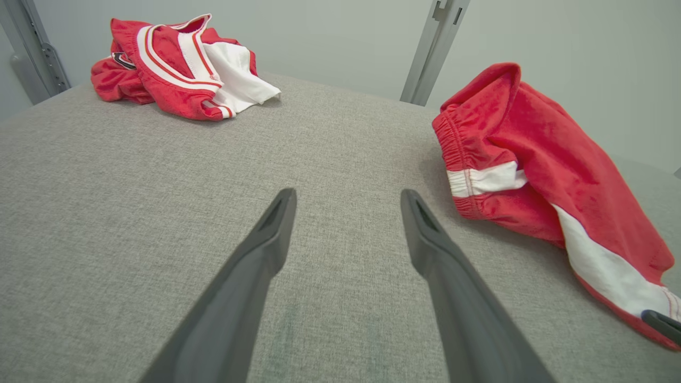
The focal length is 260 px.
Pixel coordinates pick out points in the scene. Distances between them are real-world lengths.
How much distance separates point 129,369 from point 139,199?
0.111 m

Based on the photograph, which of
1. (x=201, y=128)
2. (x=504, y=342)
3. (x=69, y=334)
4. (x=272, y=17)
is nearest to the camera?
(x=504, y=342)

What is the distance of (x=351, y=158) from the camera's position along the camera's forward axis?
25.9 centimetres

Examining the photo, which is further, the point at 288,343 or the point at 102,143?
the point at 102,143

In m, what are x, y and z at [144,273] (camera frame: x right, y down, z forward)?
(-0.117, 0.054, 0.151)

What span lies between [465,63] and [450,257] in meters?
0.725

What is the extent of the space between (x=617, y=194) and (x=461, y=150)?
131mm

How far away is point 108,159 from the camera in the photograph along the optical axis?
0.675 ft

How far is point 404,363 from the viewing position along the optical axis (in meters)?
0.143

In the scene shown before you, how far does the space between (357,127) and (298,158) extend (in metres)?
0.097

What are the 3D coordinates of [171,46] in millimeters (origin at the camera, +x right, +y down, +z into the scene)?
(-180, -146, 269)

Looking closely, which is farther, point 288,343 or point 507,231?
point 507,231

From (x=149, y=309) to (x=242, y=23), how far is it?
67.7 cm

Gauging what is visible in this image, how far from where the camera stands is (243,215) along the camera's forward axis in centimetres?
19.0

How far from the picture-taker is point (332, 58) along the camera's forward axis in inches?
26.05

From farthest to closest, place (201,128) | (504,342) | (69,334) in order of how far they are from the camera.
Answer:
1. (201,128)
2. (69,334)
3. (504,342)

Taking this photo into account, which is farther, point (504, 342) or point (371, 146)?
point (371, 146)

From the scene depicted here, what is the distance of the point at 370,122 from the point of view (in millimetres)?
326

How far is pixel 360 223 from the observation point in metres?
0.203

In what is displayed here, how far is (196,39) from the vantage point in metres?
0.273

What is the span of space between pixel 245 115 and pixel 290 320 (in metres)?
0.220

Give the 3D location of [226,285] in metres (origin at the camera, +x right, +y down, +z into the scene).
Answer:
(-0.029, 0.026, 0.064)

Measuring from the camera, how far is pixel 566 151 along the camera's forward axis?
0.673 feet
